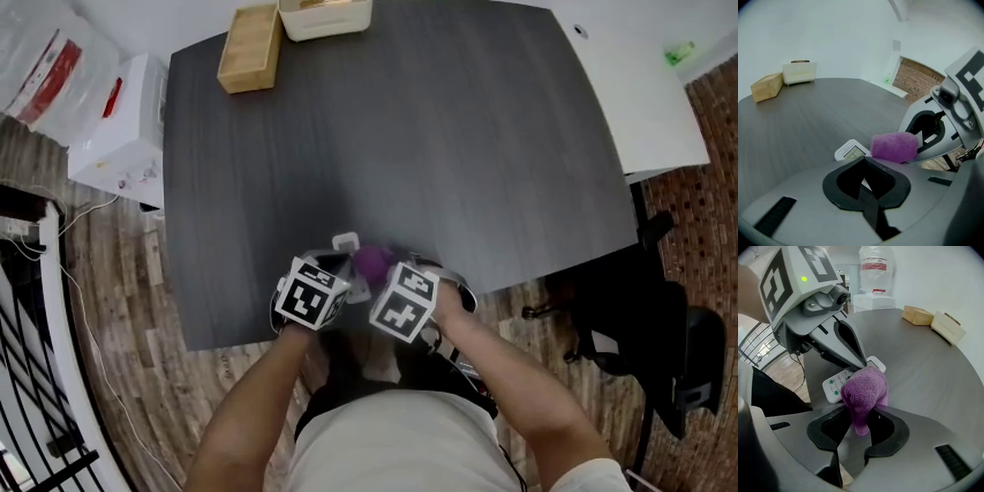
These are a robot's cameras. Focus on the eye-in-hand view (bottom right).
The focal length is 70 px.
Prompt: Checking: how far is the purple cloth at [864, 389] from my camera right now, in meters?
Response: 0.084 meters

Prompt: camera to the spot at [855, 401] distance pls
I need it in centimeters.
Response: 8.1 centimeters

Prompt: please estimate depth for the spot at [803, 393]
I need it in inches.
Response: 33.8 inches

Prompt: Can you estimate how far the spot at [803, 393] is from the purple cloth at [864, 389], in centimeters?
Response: 118.9 centimeters

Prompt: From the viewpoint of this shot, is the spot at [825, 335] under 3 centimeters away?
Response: No

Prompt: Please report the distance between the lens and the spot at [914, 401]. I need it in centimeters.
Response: 12.9 centimeters

